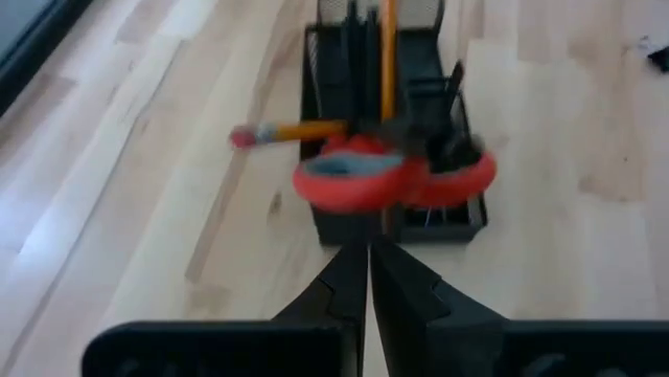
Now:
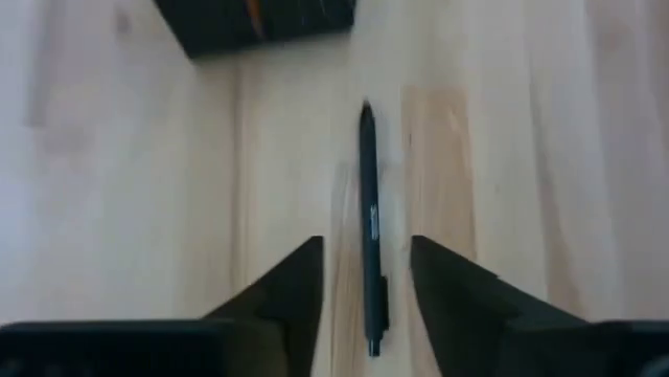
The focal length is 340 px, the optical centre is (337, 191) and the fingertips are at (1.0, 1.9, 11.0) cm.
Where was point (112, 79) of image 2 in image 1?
[256, 252]
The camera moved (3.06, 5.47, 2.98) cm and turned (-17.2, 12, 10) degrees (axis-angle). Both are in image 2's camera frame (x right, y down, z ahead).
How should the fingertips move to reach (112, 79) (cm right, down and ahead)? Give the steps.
Match in image 1: (256, 252)
Lens distortion: small
Corrected for the turn = (256, 252) rotated by (17.2, -12, -10) degrees = (181, 170)
Parallax in y = 170 - 79 = 91 px
Pixels from centre = 170 - 191 = -21 px
Depth = (focal length * move down - pixels from centre * move ahead) / parallax = (340 * 5.47 - (-21) * 2.98) / 91 = (1859.8 - (-62.58)) / 91 = 1922.38 / 91 = 21.1 cm
Right of the camera ~ -14.2 cm
Down from the camera ~ -7.1 cm
Offset = (right, down, depth) - fingertips = (-14.2, -7.1, 21.1) - (1.0, 1.9, 11.0) = (-15.2, -9.0, 10.1) cm
Is that point where the fingertips would close? no
